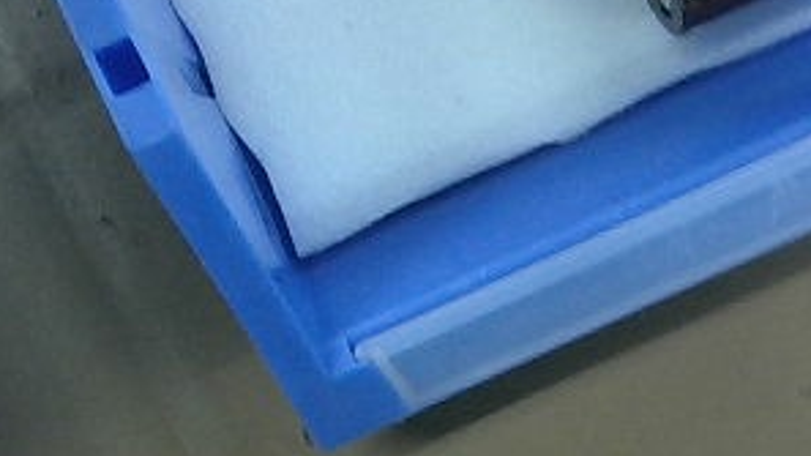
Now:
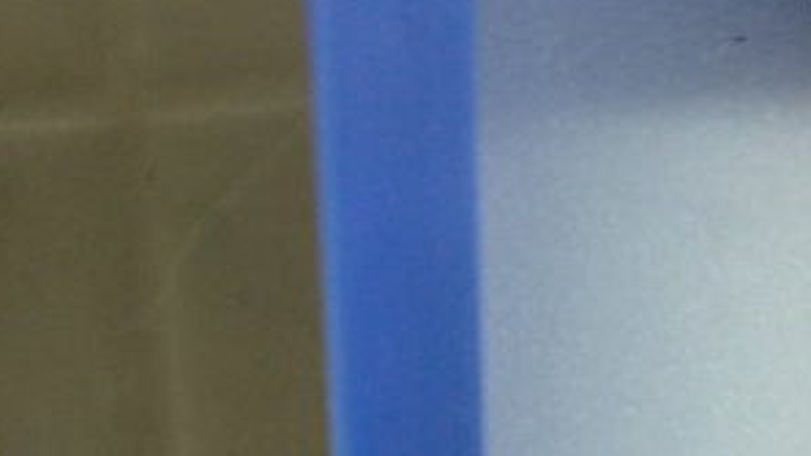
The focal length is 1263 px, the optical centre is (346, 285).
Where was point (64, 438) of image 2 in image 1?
out of view
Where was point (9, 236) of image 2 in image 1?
out of view
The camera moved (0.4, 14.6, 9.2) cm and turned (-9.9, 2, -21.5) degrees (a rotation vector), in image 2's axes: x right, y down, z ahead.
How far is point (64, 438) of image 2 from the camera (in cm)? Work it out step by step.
Match in image 1: out of view, so can't triangulate
Depth ≈ 37.2 cm
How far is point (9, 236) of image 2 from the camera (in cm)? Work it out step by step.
Match in image 1: out of view, so can't triangulate
Depth ≈ 35.6 cm
